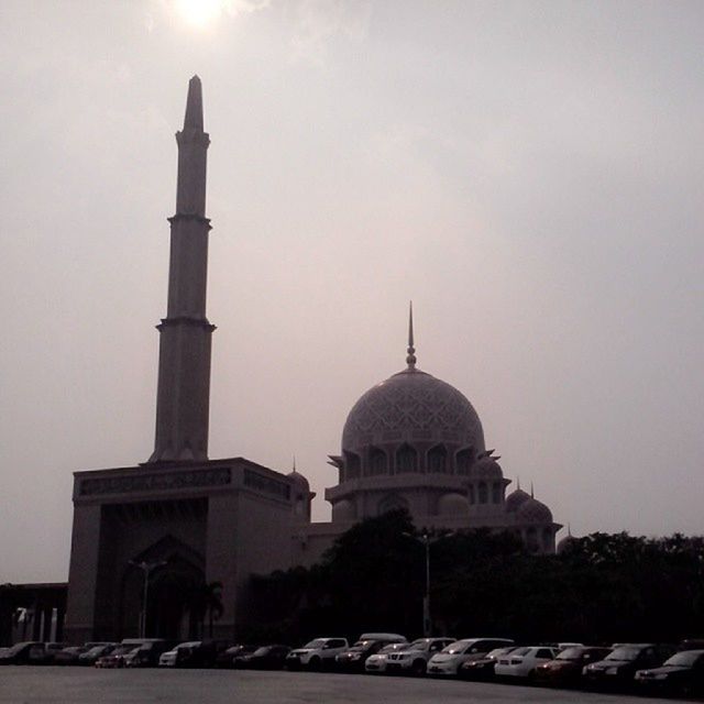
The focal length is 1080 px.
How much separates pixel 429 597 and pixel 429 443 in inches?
1088

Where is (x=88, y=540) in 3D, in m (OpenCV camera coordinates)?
(-13.90, 9.96, 56.78)

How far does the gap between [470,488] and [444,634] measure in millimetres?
21683

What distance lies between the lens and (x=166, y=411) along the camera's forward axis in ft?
190

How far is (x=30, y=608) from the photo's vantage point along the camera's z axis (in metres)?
65.5

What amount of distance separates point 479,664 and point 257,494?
97.2ft

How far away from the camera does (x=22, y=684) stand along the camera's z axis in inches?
904

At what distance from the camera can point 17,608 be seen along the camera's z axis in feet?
216

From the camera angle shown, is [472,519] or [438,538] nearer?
[438,538]

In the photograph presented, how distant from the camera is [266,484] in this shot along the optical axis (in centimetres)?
5716

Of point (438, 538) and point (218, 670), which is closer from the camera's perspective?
point (218, 670)

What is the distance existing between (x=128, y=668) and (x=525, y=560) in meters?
21.1

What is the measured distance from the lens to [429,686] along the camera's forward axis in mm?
23641

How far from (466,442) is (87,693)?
2219 inches

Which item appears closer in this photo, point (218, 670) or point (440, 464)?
point (218, 670)

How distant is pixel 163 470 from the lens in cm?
5612

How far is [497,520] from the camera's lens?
67.1 metres

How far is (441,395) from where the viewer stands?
250ft

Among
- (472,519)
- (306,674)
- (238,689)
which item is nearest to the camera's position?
(238,689)

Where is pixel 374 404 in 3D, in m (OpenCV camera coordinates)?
(1.60, 3.72, 76.56)

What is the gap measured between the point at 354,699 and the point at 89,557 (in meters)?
40.0

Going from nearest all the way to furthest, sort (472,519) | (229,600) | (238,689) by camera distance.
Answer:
(238,689), (229,600), (472,519)

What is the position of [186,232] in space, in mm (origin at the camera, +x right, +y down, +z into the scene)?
(-9290, -6697, 60375)
